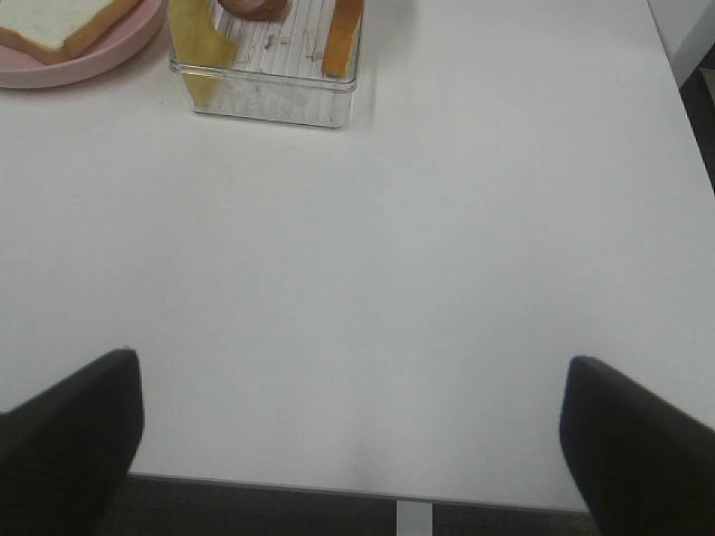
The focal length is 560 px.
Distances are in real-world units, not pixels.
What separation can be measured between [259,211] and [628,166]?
11.11 inches

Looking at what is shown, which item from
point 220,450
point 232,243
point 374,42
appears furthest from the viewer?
point 374,42

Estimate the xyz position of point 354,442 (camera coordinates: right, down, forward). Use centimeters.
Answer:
(-0.2, 10.8, 31.2)

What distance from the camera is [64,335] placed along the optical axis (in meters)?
0.330

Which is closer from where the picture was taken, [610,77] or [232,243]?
[232,243]

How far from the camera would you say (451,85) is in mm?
464

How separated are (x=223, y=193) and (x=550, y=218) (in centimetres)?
23.2

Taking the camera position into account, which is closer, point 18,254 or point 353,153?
point 18,254

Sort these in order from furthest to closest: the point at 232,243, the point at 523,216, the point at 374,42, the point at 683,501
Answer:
the point at 374,42
the point at 523,216
the point at 232,243
the point at 683,501

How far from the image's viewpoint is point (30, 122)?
0.408 metres

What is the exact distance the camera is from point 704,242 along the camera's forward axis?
1.318 ft

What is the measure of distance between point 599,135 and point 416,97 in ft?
0.487

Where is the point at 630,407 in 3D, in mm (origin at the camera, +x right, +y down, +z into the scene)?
(47, 27, 97)

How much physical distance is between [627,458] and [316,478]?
0.760 feet

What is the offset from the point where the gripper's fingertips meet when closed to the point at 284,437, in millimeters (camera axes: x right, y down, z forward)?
(-41, 74, 190)

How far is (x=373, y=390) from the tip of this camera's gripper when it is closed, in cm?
21.4

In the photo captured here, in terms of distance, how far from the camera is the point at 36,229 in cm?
36.4

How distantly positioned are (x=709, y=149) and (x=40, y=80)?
52.8 cm

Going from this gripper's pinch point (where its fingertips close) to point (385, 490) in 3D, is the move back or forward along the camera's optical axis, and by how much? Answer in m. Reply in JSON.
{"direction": "forward", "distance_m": 0.180}

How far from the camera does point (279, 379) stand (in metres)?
0.327

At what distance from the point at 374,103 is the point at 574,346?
235 mm

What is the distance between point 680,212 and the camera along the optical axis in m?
0.414

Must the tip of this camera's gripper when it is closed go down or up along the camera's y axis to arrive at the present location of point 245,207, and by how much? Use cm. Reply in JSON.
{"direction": "up", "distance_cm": 5.9}

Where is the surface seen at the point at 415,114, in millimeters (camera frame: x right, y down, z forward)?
(45, -106, 444)

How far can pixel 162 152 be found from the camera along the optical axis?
40.5 centimetres

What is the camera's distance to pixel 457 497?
11.88 inches
